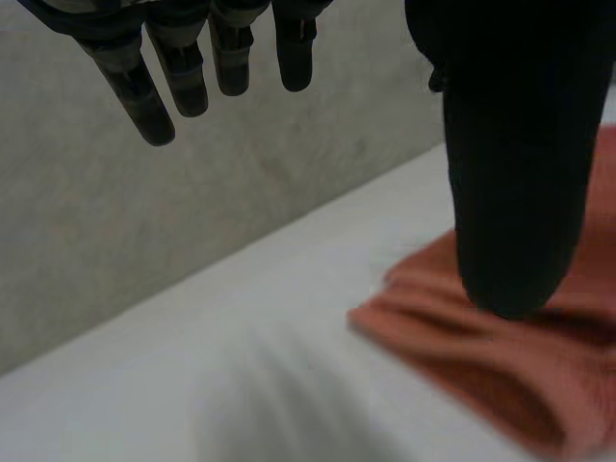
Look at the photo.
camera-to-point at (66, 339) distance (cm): 56.6
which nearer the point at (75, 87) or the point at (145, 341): point at (145, 341)
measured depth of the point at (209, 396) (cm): 30.3
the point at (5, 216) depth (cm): 51.6
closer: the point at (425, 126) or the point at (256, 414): point at (256, 414)
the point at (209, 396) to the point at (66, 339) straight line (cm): 38.9
